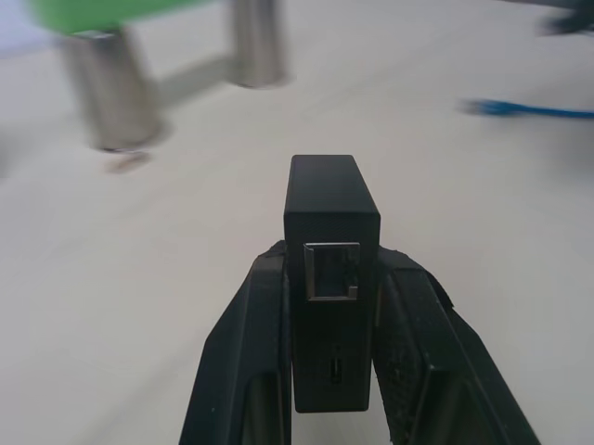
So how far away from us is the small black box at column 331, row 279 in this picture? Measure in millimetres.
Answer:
76 mm
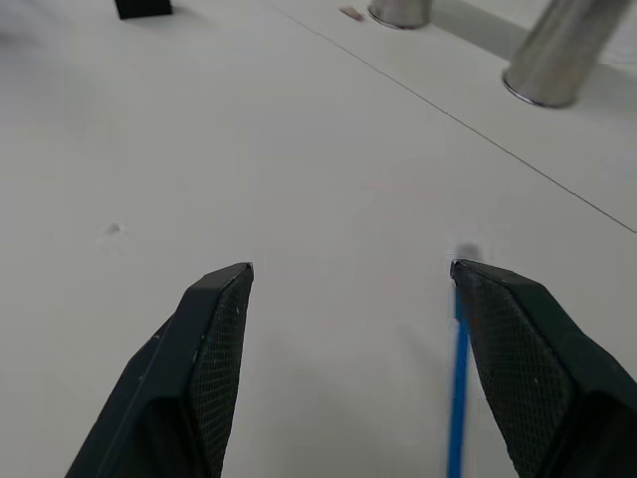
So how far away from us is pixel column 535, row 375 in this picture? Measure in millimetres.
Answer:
66 mm
